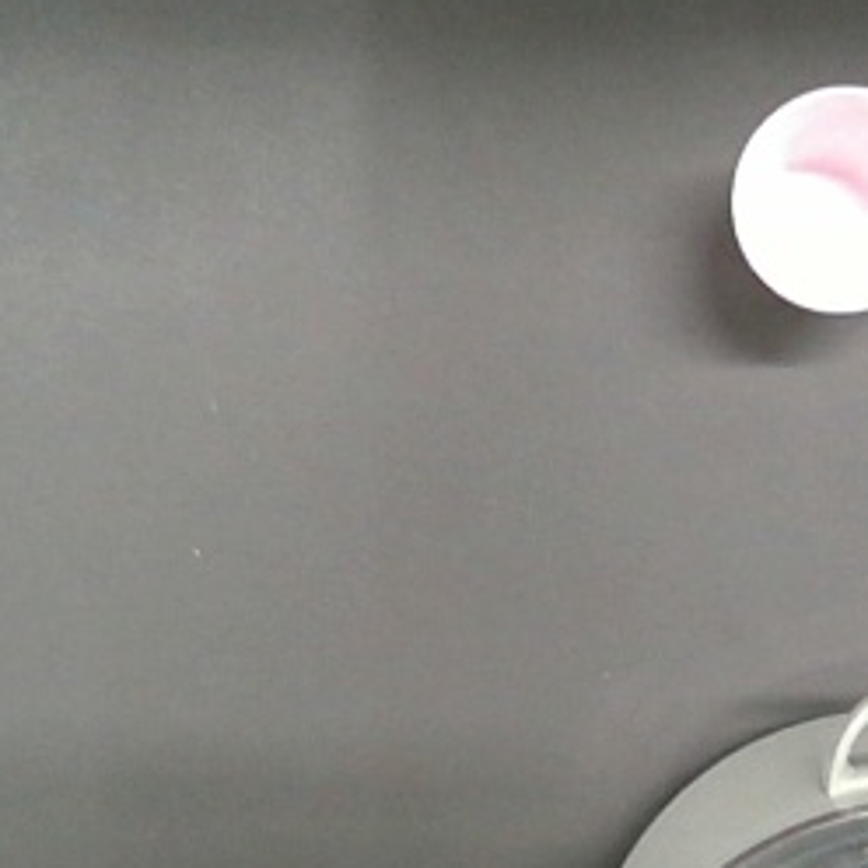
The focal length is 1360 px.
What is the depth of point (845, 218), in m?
0.52
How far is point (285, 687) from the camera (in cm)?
57.4
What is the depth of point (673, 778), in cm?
57.1
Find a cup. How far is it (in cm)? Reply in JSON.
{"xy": [838, 197], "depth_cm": 51.9}
